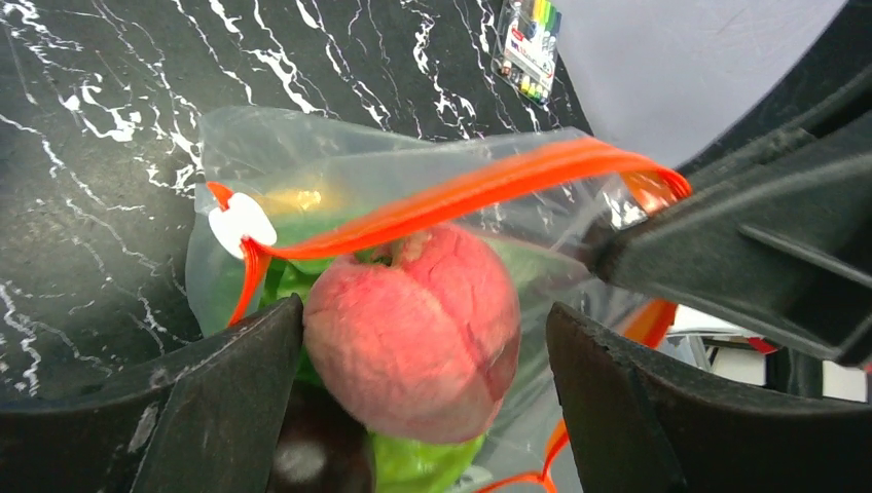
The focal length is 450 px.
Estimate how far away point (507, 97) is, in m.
0.544
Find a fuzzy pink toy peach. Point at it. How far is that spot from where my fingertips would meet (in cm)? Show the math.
Where the fingertips would meet: at (422, 306), depth ≈ 14.9 cm
Fuzzy pink toy peach: at (412, 320), depth ≈ 12.7 cm
Forward = object depth - fingertip depth = 12.7 - 14.9 = -2.2 cm
Right of the fingertips ≈ -0.2 cm
Down from the fingertips ≈ 0.1 cm
Straight-line distance = sqrt(forward^2 + right^2 + down^2) = sqrt((-2.2)^2 + (-0.2)^2 + 0.1^2) = 2.2 cm
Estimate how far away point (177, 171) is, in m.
0.315
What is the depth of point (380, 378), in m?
0.125
